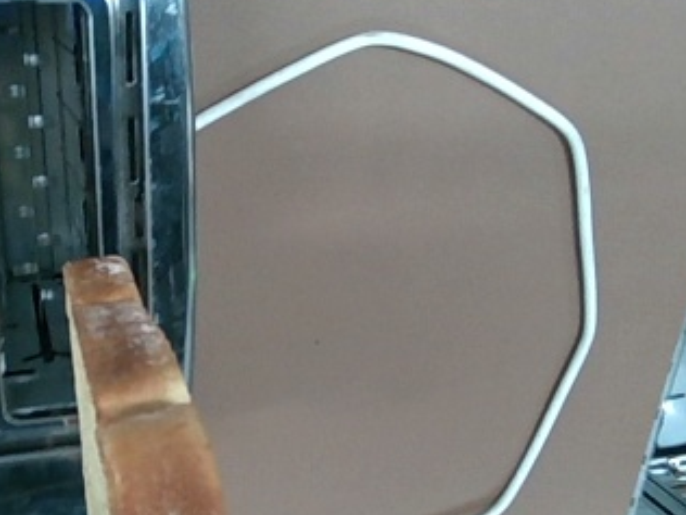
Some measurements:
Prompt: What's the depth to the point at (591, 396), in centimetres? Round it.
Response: 62 centimetres.

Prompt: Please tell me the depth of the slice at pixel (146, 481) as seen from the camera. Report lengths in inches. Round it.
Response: 5 inches.

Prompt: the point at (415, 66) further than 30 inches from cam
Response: No.

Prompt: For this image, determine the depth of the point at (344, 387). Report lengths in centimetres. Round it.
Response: 54 centimetres.

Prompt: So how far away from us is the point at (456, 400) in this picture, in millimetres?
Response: 578 millimetres.

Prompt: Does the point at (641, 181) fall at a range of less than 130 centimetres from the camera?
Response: Yes.

